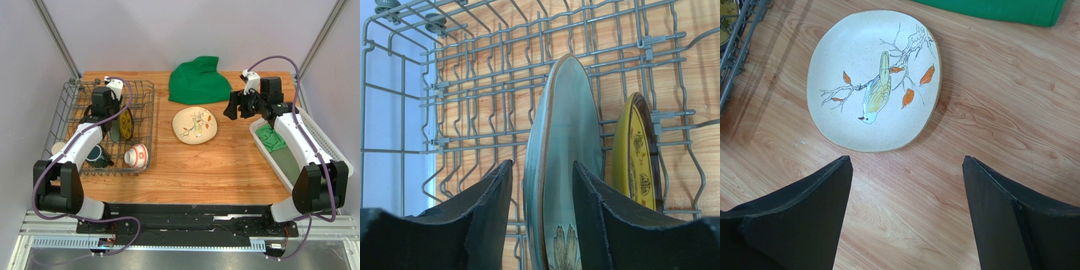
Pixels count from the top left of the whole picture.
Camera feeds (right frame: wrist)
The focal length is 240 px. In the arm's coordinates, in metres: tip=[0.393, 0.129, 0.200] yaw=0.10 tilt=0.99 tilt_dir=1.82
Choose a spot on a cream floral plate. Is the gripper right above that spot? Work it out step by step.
Cream floral plate: at (876, 79)
Going straight down, the gripper lands at: (939, 158)
Offset right in the image ≈ -0.085 m
Offset up in the image ≈ 0.114 m
Image right, in the arm's axes = (cos(yaw), sin(yaw)) = (cos(0.10), sin(0.10)) = (0.995, 0.100)
Image up, in the arm's axes = (-sin(yaw), cos(yaw)) = (-0.100, 0.995)
Move = offset right × image right + offset up × image up = -0.085 × (0.995, 0.100) + 0.114 × (-0.100, 0.995) = (-0.096, 0.105) m
Target = tip + move = (0.393, 0.129) + (-0.096, 0.105) = (0.297, 0.234) m
Distance to move = √((-0.096)² + 0.105²) = 0.142 m
Lined up (within 0.02 m)? 0.142 ≥ 0.02, so no
